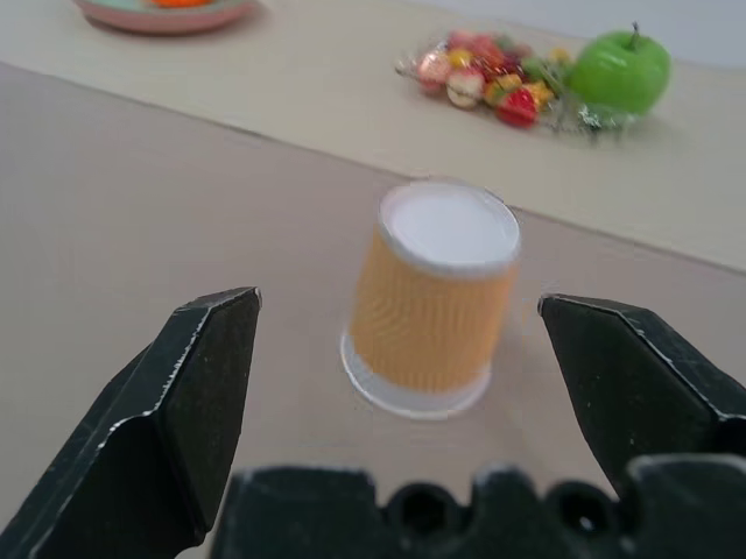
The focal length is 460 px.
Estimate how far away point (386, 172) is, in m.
0.346
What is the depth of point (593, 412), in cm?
8.2
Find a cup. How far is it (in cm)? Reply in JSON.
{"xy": [421, 337], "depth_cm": 17.7}
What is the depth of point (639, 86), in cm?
37.4
